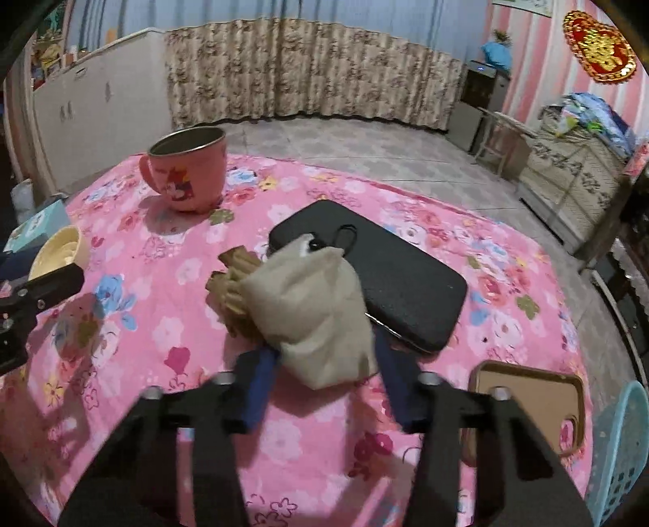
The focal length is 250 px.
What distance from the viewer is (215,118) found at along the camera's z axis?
5.522 feet

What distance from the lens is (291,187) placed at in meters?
0.254

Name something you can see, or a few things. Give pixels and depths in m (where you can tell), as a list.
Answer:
- brown phone case [536, 401]
- light-blue mesh basket [621, 458]
- black case [390, 267]: 0.178 m

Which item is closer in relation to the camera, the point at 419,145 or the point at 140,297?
the point at 140,297

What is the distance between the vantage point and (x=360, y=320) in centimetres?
11.4

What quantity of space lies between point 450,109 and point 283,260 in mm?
2973

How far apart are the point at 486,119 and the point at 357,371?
8.773ft

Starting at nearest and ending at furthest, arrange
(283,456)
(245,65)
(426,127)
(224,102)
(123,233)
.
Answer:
(283,456) < (123,233) < (245,65) < (224,102) < (426,127)

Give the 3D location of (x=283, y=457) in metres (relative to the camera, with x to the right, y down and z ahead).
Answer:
(-0.022, 0.099, 0.099)

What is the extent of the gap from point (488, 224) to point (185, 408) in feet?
1.101

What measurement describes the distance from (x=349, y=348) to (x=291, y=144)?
1651 millimetres

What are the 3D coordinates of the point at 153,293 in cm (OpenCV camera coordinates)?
(-12.8, 2.1, 15.3)

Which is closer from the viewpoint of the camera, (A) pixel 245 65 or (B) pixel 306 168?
(B) pixel 306 168

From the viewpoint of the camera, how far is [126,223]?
199 mm

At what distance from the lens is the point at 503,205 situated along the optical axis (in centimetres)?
138.5

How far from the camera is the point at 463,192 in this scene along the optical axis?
4.520 feet

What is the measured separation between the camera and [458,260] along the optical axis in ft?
0.688

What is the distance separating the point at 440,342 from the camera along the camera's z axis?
14.2 cm
